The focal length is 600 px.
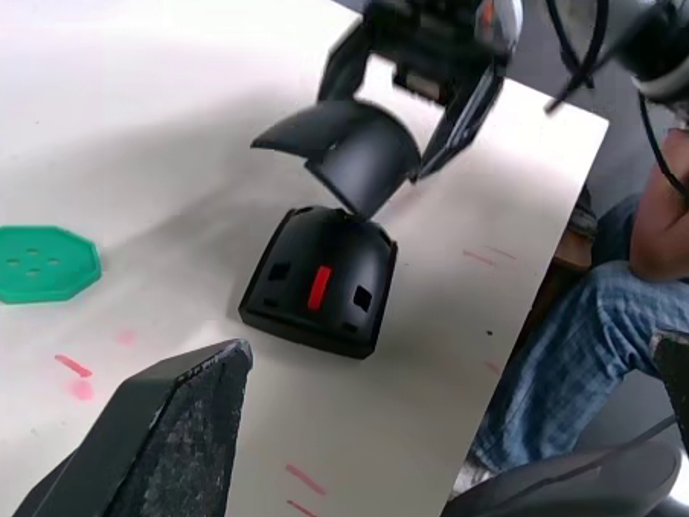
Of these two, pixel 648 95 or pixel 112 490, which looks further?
pixel 648 95

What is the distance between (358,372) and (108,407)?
17.7cm

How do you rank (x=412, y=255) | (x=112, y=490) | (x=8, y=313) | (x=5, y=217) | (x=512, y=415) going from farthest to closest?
(x=512, y=415)
(x=412, y=255)
(x=5, y=217)
(x=8, y=313)
(x=112, y=490)

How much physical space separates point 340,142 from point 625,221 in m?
0.877

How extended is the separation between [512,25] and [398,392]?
0.183 meters

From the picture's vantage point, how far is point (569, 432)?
1009 mm

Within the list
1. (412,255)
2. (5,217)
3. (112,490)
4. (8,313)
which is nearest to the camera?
(112,490)

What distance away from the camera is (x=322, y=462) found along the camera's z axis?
203 millimetres

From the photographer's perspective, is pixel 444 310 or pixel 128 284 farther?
pixel 444 310

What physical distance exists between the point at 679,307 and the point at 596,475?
0.581m

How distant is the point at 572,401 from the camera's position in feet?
3.195

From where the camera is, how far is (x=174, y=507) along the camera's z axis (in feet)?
0.234

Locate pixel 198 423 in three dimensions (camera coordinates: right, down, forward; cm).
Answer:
(-1.9, 2.2, 8.1)

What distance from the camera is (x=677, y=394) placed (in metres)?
0.093

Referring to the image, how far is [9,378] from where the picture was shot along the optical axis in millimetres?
203

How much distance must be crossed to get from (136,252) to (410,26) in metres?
0.170

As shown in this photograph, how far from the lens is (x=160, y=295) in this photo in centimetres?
25.5

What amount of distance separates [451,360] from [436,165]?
0.336 feet

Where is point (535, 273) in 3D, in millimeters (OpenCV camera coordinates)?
(114, 9, 348)

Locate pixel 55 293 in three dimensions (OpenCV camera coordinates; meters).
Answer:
(-0.109, 0.014, 0.236)

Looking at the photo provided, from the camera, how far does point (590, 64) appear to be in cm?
32.7

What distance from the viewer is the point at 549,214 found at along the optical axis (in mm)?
426

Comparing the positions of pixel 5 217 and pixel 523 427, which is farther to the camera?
pixel 523 427
